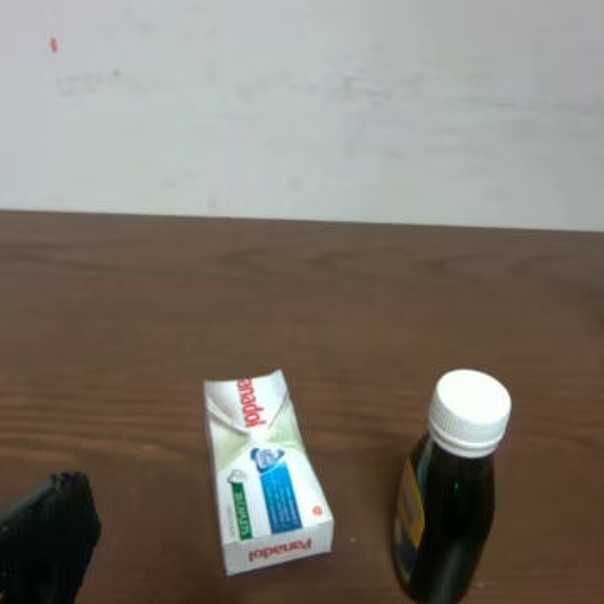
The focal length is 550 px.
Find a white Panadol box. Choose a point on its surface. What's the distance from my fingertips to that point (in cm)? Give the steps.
Where the fingertips would meet: at (336, 496), depth ≈ 9.5 cm
White Panadol box: at (275, 519), depth ≈ 24.8 cm
Ahead = object depth - fingertip depth = 24.8 - 9.5 = 15.3 cm
Right of the fingertips ≈ -2.9 cm
Down from the fingertips ≈ 6.5 cm
Total distance = √(ahead² + right² + down²) = √(15.3² + (-2.9)² + 6.5²) = 16.9 cm
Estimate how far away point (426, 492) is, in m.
0.22
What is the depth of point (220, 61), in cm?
52.2
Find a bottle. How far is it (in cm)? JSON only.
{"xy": [443, 517], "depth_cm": 22.1}
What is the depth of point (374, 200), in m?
0.61
